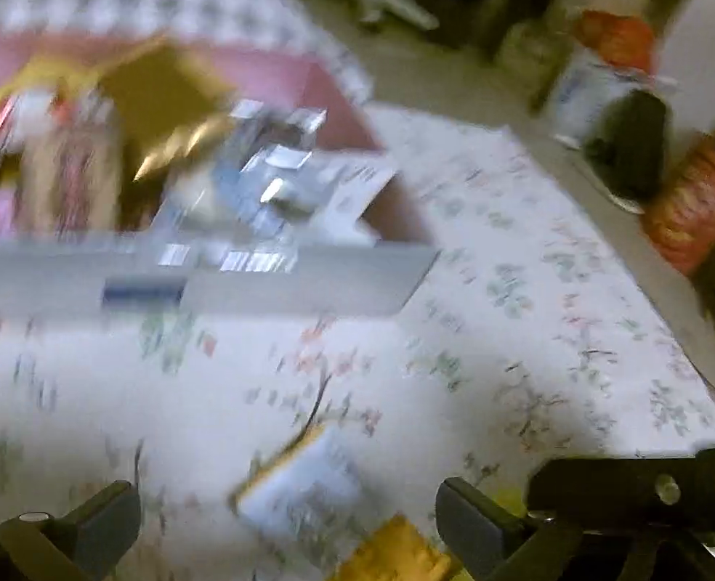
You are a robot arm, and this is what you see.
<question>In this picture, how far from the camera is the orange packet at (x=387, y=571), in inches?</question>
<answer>6.5</answer>
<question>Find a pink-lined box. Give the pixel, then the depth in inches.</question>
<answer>(x=136, y=285), 7.6 inches</answer>
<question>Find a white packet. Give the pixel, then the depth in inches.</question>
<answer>(x=311, y=495), 7.2 inches</answer>
